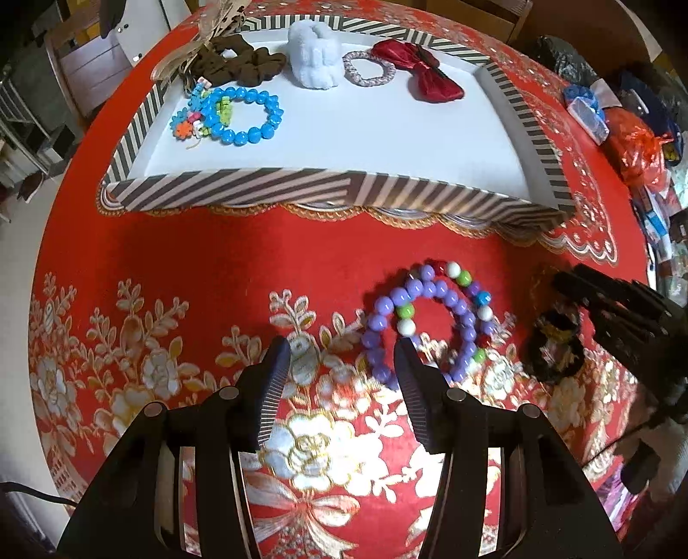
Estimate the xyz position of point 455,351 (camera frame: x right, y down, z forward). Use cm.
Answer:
(6.7, 4.2, 14.2)

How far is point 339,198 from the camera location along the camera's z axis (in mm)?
142

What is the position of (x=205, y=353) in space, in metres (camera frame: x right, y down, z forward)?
(-0.072, 0.038, 0.124)

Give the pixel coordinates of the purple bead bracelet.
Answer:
(430, 323)

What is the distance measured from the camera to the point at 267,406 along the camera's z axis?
0.263ft

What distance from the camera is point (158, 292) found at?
0.13 m

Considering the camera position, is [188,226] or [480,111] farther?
[480,111]

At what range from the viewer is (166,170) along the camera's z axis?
14.3cm

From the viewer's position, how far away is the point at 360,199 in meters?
0.14

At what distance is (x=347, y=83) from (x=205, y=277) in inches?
7.63

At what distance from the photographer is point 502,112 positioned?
0.20 meters

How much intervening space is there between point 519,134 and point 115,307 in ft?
1.19

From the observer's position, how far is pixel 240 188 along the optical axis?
0.12 metres

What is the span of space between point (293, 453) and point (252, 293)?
0.09 meters

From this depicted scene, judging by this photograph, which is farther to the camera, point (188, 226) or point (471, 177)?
point (471, 177)

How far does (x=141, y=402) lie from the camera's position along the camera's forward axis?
11.0 cm

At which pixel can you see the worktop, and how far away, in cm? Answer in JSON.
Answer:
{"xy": [193, 267], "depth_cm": 13.4}

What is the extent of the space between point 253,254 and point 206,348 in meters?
0.06
